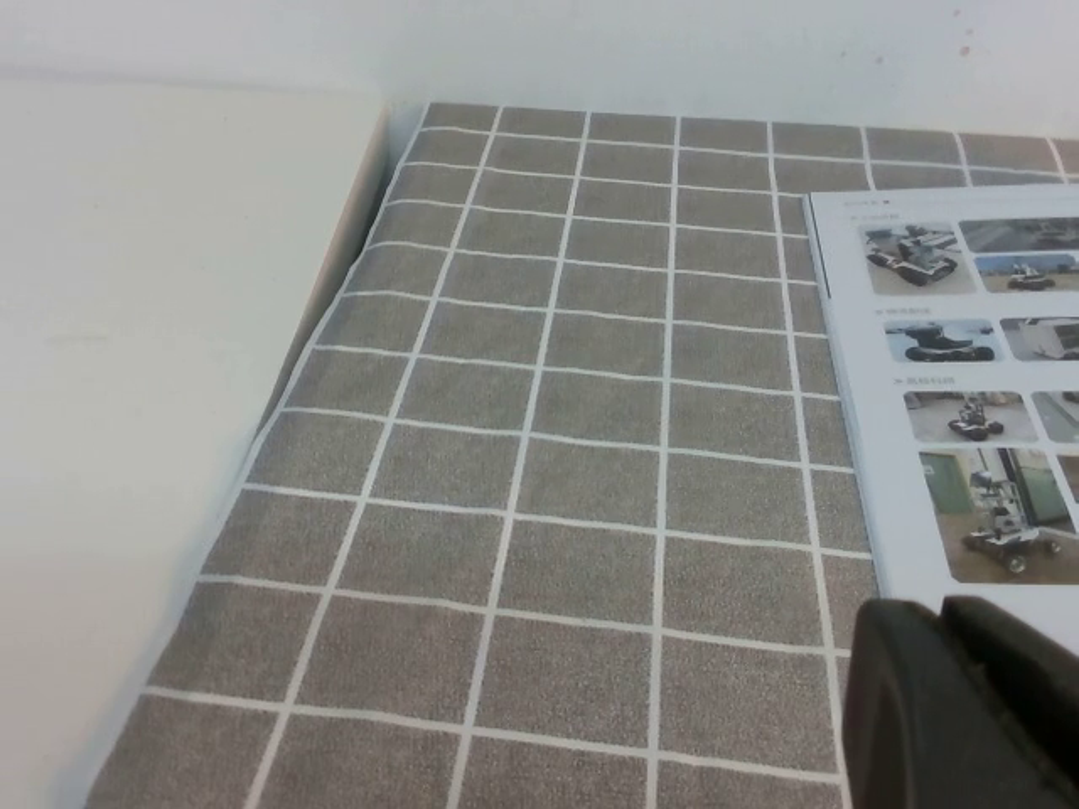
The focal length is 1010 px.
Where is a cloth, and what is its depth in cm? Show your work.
Pixel: (557, 423)
Opposite edges: (292, 377), (872, 579)
Apparent span = √((872 − 292)² + (579 − 377)²) = 614 px
True span ≈ 21.5 cm
Depth = focal length × true span ÷ apparent span = 1010 × 21.5 ÷ 614 = 35.4 cm
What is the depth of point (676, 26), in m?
0.534
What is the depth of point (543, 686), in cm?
27.8
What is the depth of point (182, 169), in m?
0.512
